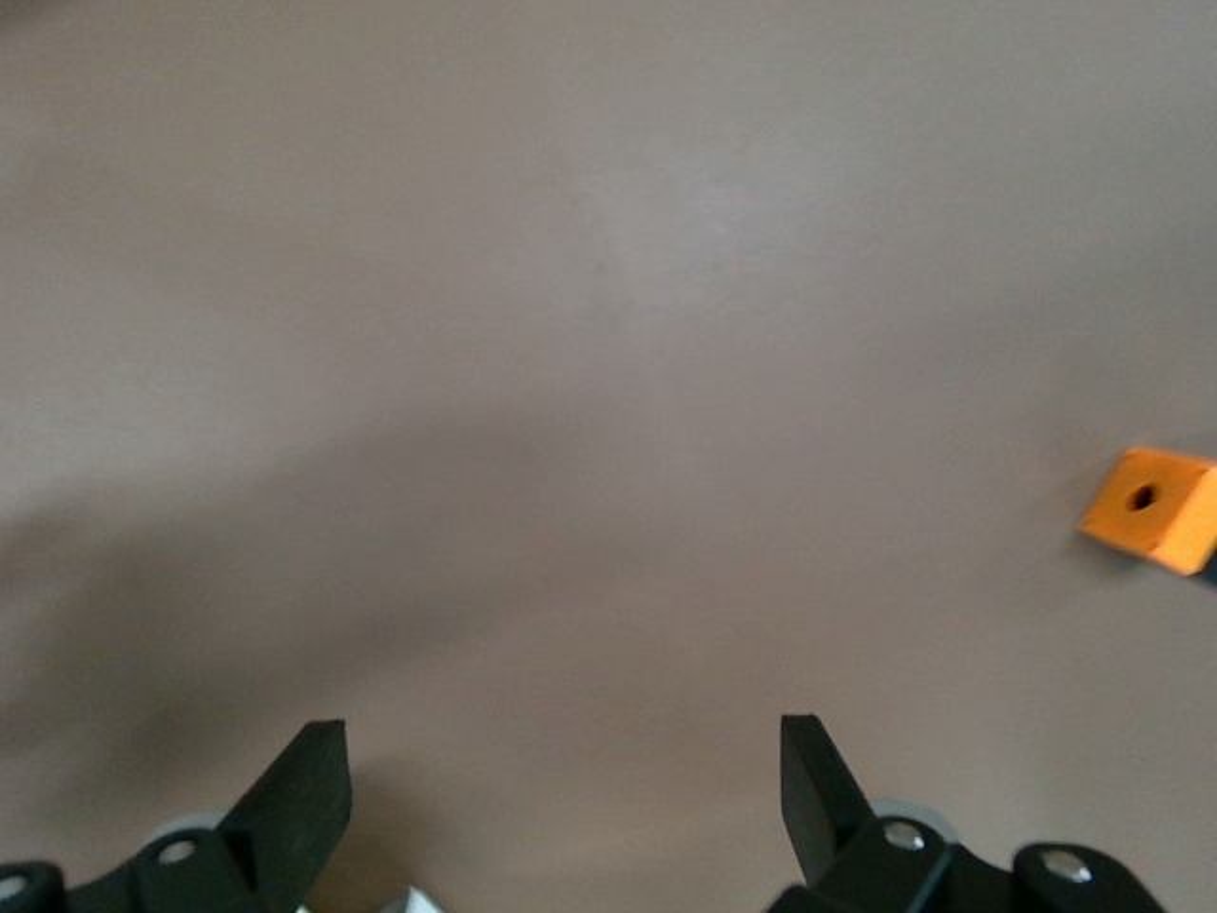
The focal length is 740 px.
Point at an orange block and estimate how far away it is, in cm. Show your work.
Location: (1151, 508)
Edges: (1140, 556), (1181, 454)
Size in pixels = sqrt((1181 - 1140)^2 + (556 - 454)^2) = 110 px
Real size ≈ 7.9 cm
Distance from the camera = focal length * real size / size in pixels = 740 * 7.9 / 110 = 53.1 cm
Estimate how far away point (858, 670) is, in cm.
57.3
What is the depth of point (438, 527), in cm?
53.0
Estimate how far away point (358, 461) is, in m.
0.517
